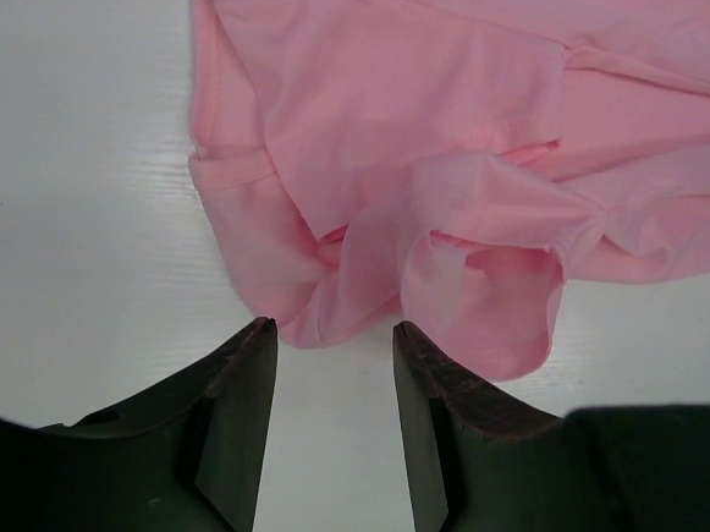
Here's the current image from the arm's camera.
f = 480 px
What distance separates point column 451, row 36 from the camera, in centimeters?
approx. 24.1 centimeters

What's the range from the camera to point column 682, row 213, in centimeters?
approx. 26.1 centimeters

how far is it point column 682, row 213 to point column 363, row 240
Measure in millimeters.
approx. 182 millimeters

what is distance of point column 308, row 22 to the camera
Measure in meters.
approx. 0.232 meters

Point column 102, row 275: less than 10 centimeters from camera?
no

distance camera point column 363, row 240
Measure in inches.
approx. 8.5 inches

